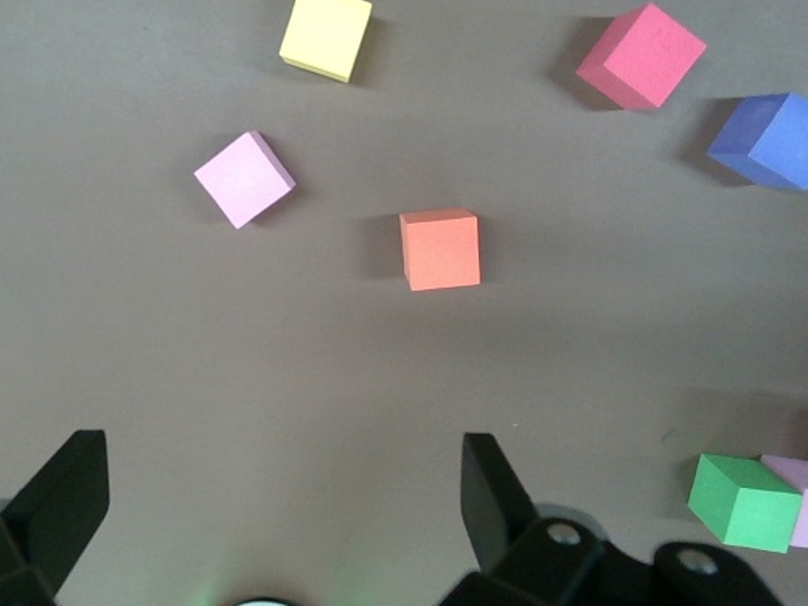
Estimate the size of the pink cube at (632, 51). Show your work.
True size ≈ 7.8 cm
Endpoints: (605, 31), (675, 85)
Apparent size = √((675 - 605)² + (85 - 31)²) = 88 px
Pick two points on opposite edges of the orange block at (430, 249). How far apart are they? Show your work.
True size ≈ 6.3 cm
Endpoints: (404, 252), (477, 245)
Apparent size = √((477 - 404)² + (252 - 245)²) = 73 px
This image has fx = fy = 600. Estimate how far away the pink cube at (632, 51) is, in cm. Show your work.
Depth = focal length × true size / apparent size = 600 × 7.8 / 88 = 53.2 cm
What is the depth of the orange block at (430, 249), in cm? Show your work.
Depth = focal length × true size / apparent size = 600 × 6.3 / 73 = 51.8 cm
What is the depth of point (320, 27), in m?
0.49
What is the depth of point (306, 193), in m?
0.58
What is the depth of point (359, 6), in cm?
48.8
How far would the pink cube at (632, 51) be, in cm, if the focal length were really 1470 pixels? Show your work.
Depth = focal length × true size / apparent size = 1470 × 7.8 / 88 = 130.3 cm
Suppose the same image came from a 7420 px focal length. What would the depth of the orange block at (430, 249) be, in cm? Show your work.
Depth = focal length × true size / apparent size = 7420 × 6.3 / 73 = 640.4 cm
